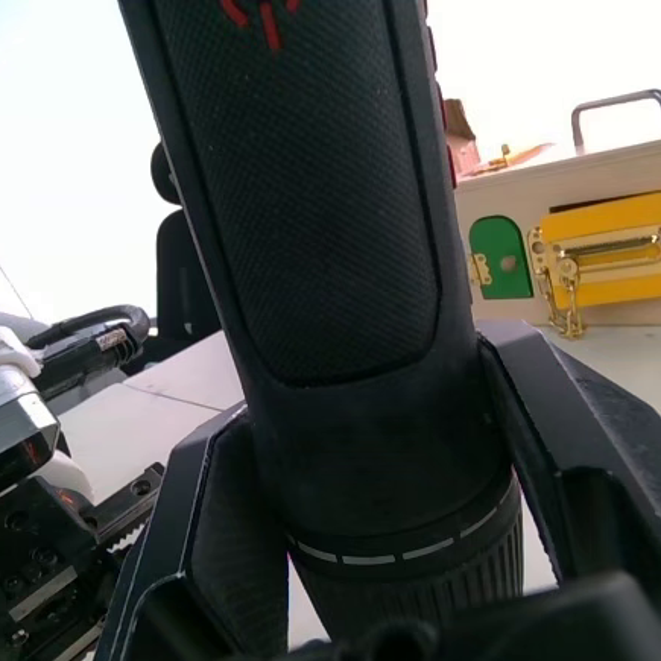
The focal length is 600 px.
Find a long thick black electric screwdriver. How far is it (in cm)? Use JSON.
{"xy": [298, 107], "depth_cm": 5.9}
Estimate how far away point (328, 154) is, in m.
0.061
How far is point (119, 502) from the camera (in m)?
0.171
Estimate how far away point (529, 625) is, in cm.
4.3
